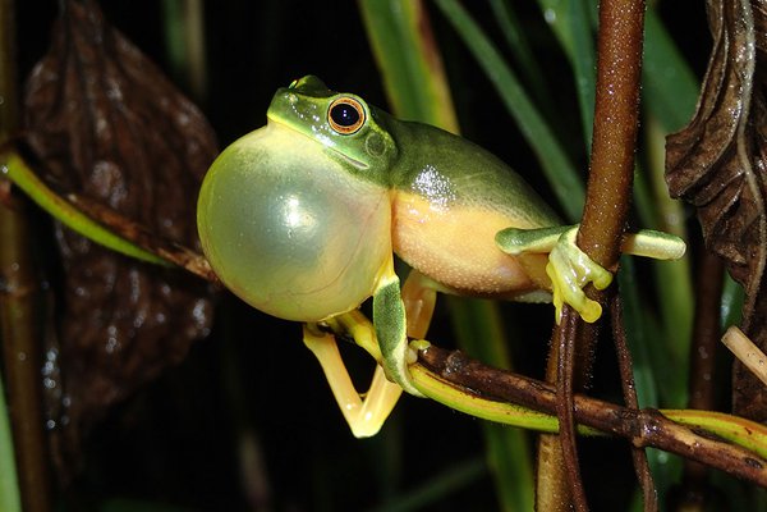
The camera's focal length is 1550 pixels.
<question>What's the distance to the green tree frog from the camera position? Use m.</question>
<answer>0.175 m</answer>
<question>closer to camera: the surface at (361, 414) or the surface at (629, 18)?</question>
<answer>the surface at (629, 18)</answer>
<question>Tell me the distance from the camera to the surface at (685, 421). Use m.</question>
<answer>0.170 m</answer>
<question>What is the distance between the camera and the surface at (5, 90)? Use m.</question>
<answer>0.255 m</answer>
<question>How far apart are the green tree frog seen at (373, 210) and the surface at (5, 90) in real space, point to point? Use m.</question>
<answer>0.103 m</answer>
